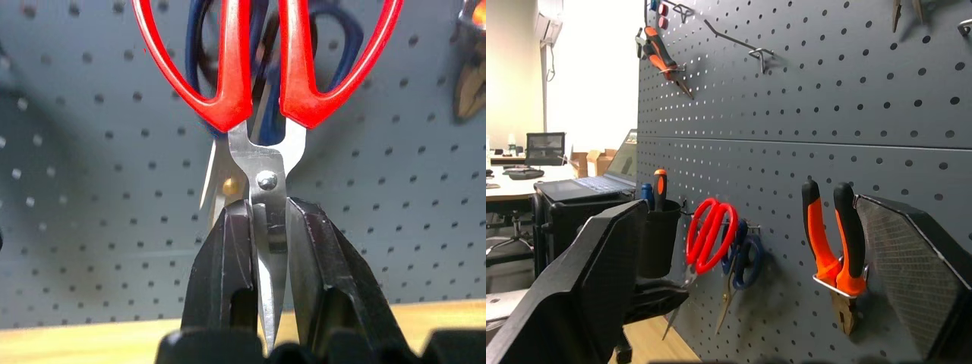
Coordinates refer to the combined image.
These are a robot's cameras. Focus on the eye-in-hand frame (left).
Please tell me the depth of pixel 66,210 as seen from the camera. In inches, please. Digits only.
9.0
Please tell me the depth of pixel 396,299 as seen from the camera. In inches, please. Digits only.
11.6
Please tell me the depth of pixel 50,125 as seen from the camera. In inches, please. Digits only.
7.6
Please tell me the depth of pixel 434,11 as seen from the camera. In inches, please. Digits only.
6.5
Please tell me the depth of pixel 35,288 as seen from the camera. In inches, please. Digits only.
10.8
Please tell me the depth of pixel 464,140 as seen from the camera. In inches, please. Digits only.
8.2
